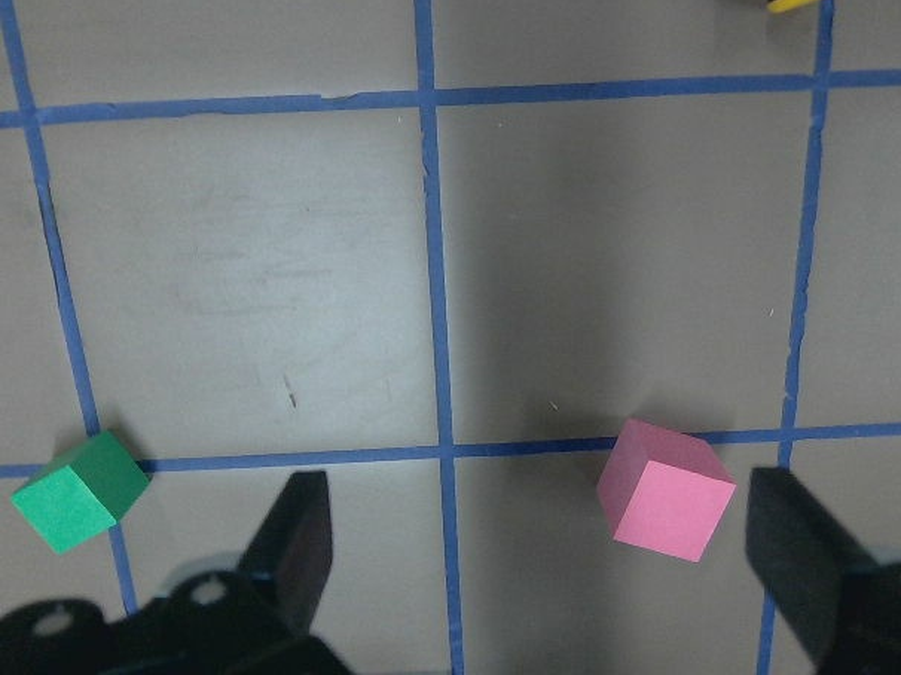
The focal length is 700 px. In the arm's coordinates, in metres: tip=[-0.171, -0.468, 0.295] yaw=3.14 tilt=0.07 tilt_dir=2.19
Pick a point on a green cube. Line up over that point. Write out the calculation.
Green cube: pixel (81, 495)
Going straight down, the gripper lands at: (495, 253)
Error right in the image ≈ -0.264 m
Error up in the image ≈ -0.138 m
Image right, in the arm's axes = (cos(yaw), sin(yaw)) = (cos(3.14), sin(3.14)) = (-1.000, 0.002)
Image up, in the arm's axes = (-sin(yaw), cos(yaw)) = (-0.002, -1.000)
Move = error right × image right + error up × image up = -0.264 × (-1.000, 0.002) + (-0.138) × (-0.002, -1.000) = (0.264, 0.137) m
Goal = tip + move = (-0.171, -0.468) + (0.264, 0.137) = (0.093, -0.331) m
Distance to move = √(0.264² + 0.137²) = 0.297 m
Lined up already (within 0.02 m)? 0.297 ≥ 0.02, so no
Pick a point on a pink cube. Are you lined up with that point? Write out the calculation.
Pink cube: pixel (665, 488)
Going straight down, the gripper lands at: (495, 253)
Error right in the image ≈ 0.101 m
Error up in the image ≈ -0.142 m
Image right, in the arm's axes = (cos(yaw), sin(yaw)) = (cos(3.14), sin(3.14)) = (-1.000, 0.002)
Image up, in the arm's axes = (-sin(yaw), cos(yaw)) = (-0.002, -1.000)
Move = error right × image right + error up × image up = 0.101 × (-1.000, 0.002) + (-0.142) × (-0.002, -1.000) = (-0.101, 0.142) m
Goal = tip + move = (-0.171, -0.468) + (-0.101, 0.142) = (-0.272, -0.326) m
Distance to move = √((-0.101)² + 0.142²) = 0.174 m
Lined up (within 0.02 m)? 0.174 ≥ 0.02, so no
